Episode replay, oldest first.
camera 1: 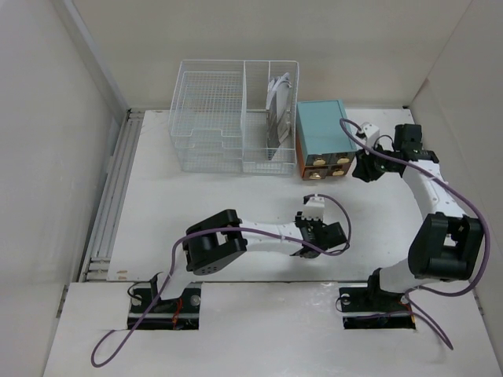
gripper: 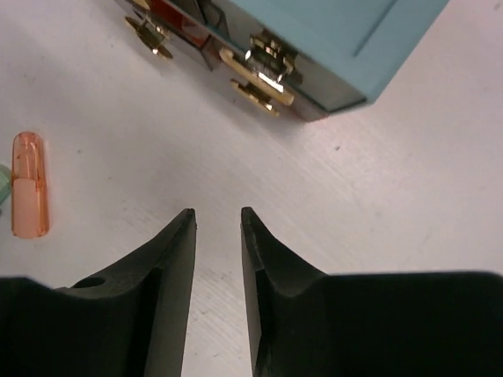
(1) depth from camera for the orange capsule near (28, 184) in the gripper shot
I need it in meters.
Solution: Around 0.273m.
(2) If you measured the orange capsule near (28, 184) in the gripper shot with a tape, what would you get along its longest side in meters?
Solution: Around 0.085m long.
